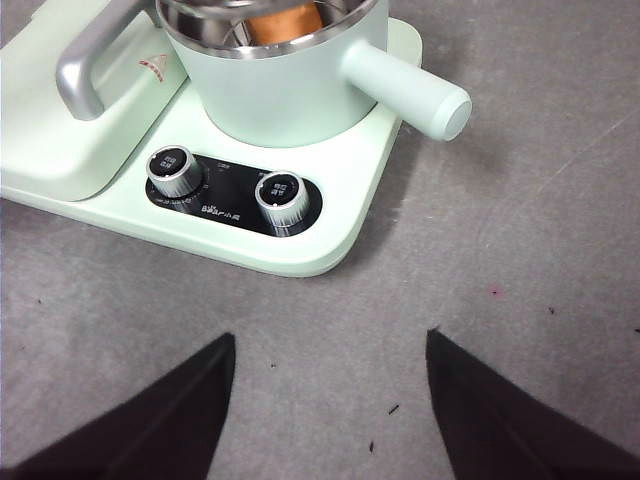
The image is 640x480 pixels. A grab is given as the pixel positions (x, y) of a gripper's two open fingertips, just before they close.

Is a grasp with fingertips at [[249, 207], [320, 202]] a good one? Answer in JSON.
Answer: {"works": true}

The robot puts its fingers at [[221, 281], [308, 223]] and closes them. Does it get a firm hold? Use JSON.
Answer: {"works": false, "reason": "slips"}

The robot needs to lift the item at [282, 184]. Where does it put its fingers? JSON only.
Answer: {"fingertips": [[246, 216], [322, 191]]}

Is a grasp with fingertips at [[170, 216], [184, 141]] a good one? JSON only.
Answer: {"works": false, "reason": "blocked"}

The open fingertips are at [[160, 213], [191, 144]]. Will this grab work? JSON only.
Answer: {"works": false, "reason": "blocked"}

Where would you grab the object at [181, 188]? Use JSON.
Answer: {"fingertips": [[148, 152], [196, 213]]}

